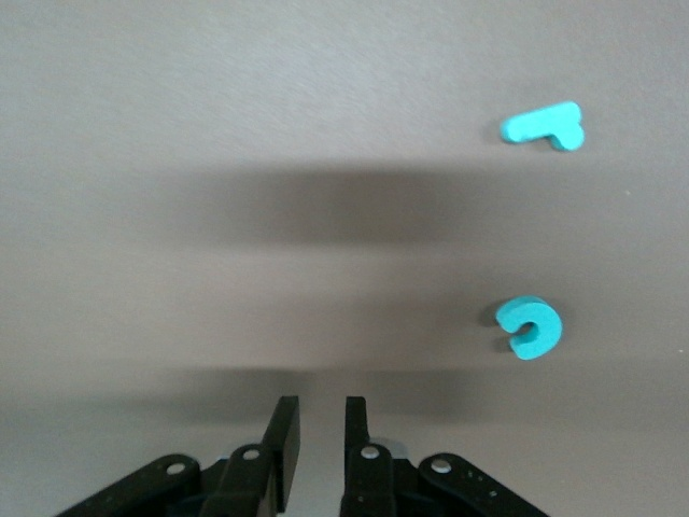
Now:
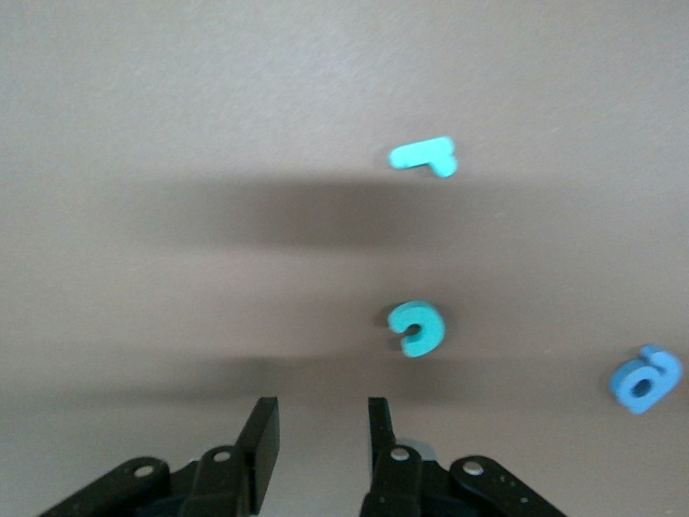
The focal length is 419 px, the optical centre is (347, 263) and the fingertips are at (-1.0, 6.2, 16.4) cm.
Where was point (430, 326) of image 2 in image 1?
[546, 324]
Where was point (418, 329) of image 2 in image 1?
[532, 327]
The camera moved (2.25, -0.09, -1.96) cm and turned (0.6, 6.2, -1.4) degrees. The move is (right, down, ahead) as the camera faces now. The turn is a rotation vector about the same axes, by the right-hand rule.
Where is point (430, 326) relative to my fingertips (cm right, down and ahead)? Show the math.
Match in image 1: (546, 324)
Lens distortion: small
Without the rotation = (546, 324) rotated by (-0.6, -6.2, 1.4) degrees = (492, 330)
Parallax in x = 492 - 430 = 62 px
Pixels from centre = 492 - 347 = 145 px
Depth = (focal length * move right - pixels from centre * move ahead) / parallax = (419 * 2.25 - 145 * (-1.96)) / 62 = (942.75 - (-284.2)) / 62 = 1226.95 / 62 = 19.8 cm
Right of the camera = (x - centre x) * depth / focal length = (430 - 347) * 19.8 / 419 = 3.9 cm
Down from the camera = (y - centre y) * depth / focal length = (326 - 263) * 19.8 / 419 = 3.0 cm
Offset = (right, down, depth) - fingertips = (3.9, 3.0, 19.8) - (-1.0, 6.2, 16.4) = (4.9, -3.2, 3.4) cm
Between the fingers? no
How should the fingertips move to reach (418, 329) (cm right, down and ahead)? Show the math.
Match in image 1: (532, 327)
Lens distortion: small
Without the rotation = (532, 327) rotated by (-0.6, -6.2, 1.4) degrees = (479, 333)
Parallax in x = 479 - 418 = 61 px
Pixels from centre = 479 - 347 = 132 px
Depth = (focal length * move right - pixels from centre * move ahead) / parallax = (419 * 2.25 - 132 * (-1.96)) / 61 = (942.75 - (-258.72)) / 61 = 1201.47 / 61 = 19.7 cm
Right of the camera = (x - centre x) * depth / focal length = (418 - 347) * 19.7 / 419 = 3.3 cm
Down from the camera = (y - centre y) * depth / focal length = (329 - 263) * 19.7 / 419 = 3.1 cm
Offset = (right, down, depth) - fingertips = (3.3, 3.1, 19.7) - (-1.0, 6.2, 16.4) = (4.3, -3.1, 3.3) cm
Between the fingers? no
